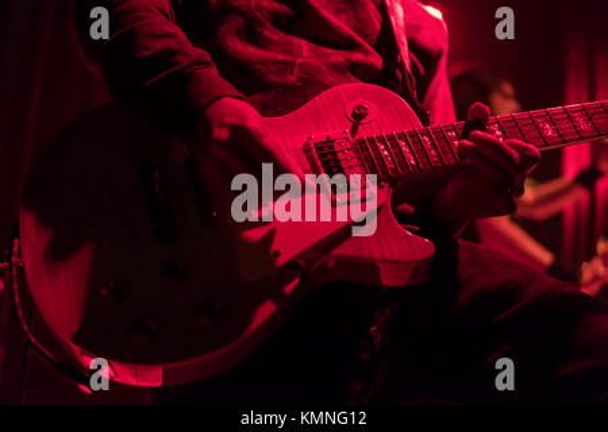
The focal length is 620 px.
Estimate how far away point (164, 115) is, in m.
0.760
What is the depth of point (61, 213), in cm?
70.7
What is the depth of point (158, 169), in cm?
73.1
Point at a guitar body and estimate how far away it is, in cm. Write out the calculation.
Pixel: (183, 254)
Edges: (24, 266), (389, 213)
Apparent size = sqrt((389 - 24)^2 + (266 - 213)^2) = 369 px
True size ≈ 41.0 cm
Distance = focal length * true size / apparent size = 620 * 41.0 / 369 = 68.9 cm
